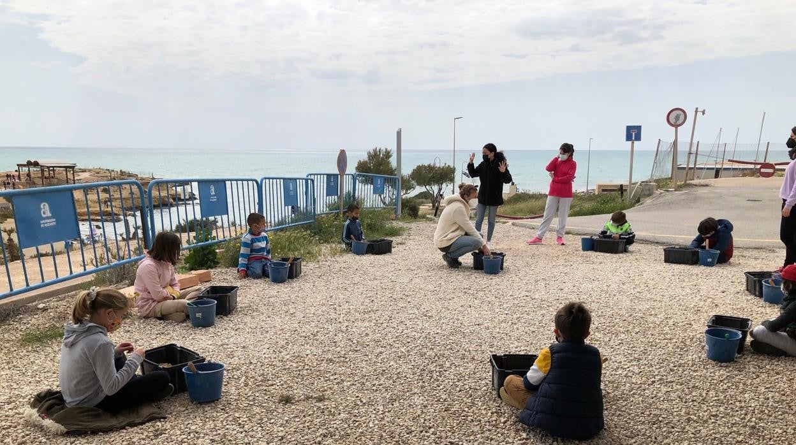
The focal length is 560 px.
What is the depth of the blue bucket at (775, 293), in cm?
643.0
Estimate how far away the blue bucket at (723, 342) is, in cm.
465.6
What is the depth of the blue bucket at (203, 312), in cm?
568.0
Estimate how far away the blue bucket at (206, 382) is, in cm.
388.3
